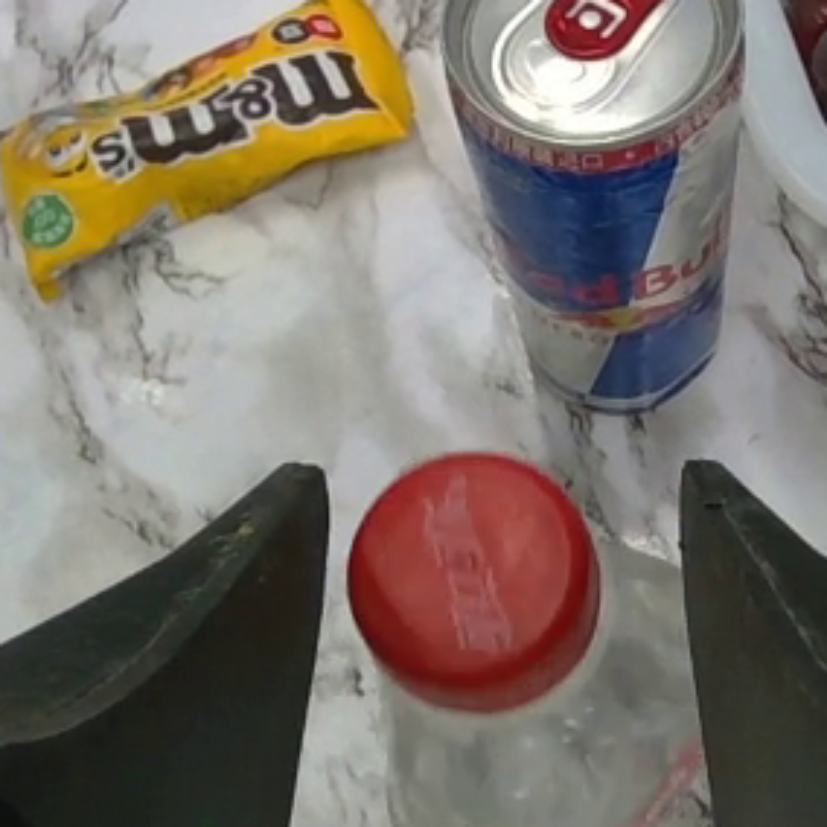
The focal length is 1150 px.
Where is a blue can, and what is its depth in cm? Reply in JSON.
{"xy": [592, 56], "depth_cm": 19.1}
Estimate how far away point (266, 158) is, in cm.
32.6
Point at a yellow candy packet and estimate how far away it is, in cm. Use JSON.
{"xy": [109, 173], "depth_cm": 31.7}
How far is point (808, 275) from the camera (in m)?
0.317
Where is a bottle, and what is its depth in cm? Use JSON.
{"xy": [528, 642], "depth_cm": 12.9}
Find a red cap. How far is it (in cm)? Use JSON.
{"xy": [470, 554], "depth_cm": 13.4}
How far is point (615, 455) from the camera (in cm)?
30.2
